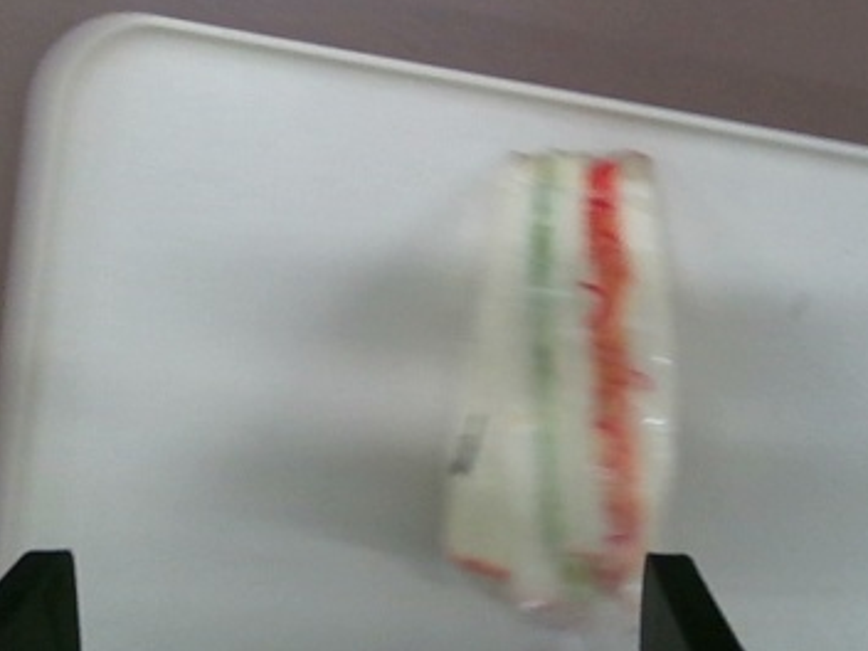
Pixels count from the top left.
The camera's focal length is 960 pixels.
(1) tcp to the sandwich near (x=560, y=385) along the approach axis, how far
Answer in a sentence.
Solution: Moving straight along its axis, the tool tip reaches the level of the sandwich near (x=560, y=385) after 12.8 centimeters.
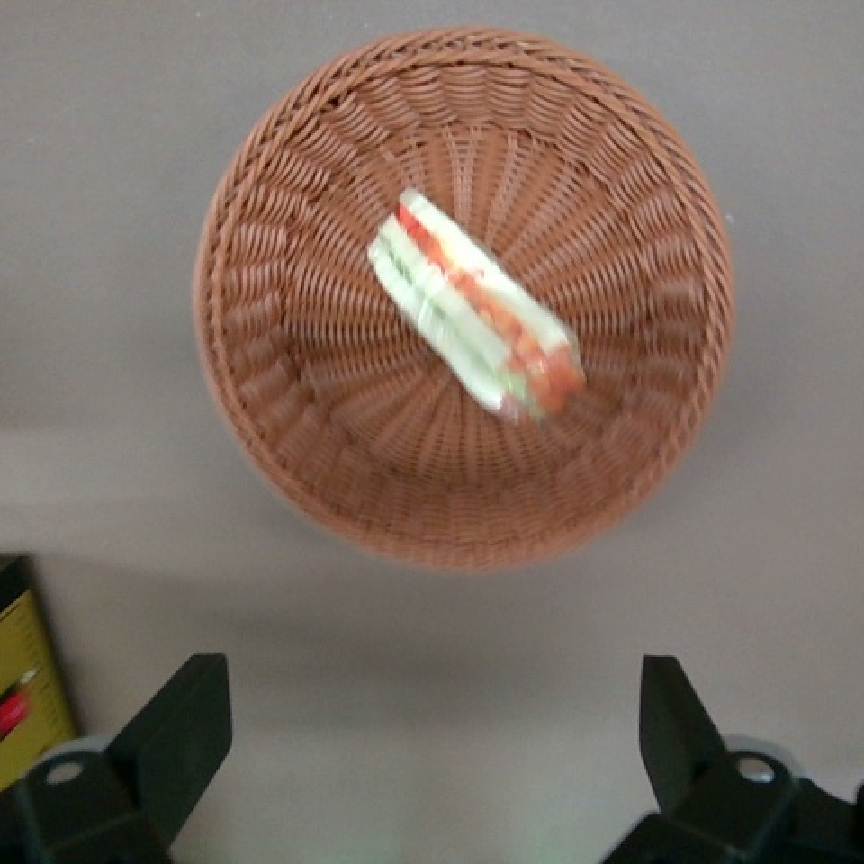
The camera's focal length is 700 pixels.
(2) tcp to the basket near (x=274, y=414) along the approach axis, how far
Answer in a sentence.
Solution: Moving straight along its axis, the tool tip reaches the level of the basket near (x=274, y=414) after 26.3 centimeters.
